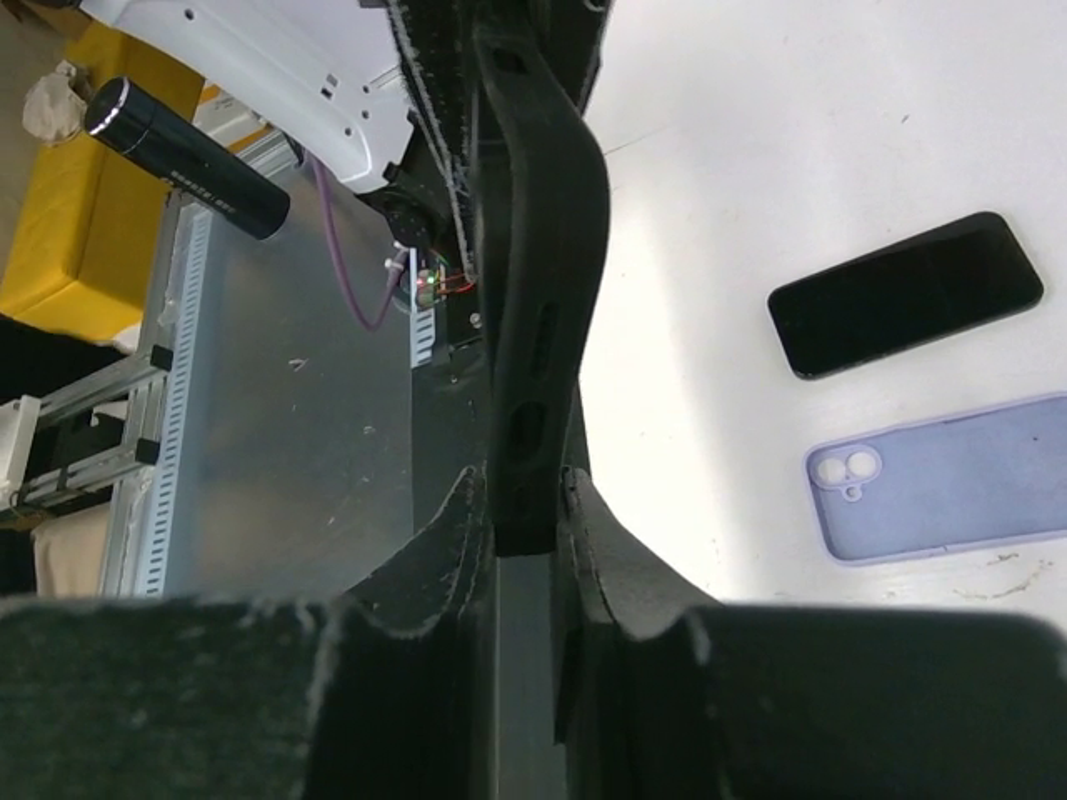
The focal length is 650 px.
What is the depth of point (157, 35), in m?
0.39
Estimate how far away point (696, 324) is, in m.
0.47
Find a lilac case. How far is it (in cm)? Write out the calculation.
Location: (976, 479)
Edge pixels: (934, 420), (955, 547)
Size in the image = sqrt((955 - 934)^2 + (547 - 420)^2) = 129 px
Real size ≈ 7.3 cm
Depth = focal length * real size / size in the image = 650 * 7.3 / 129 = 36.8 cm
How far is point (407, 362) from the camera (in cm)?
59.8
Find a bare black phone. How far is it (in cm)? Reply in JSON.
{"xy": [961, 275], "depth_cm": 39.3}
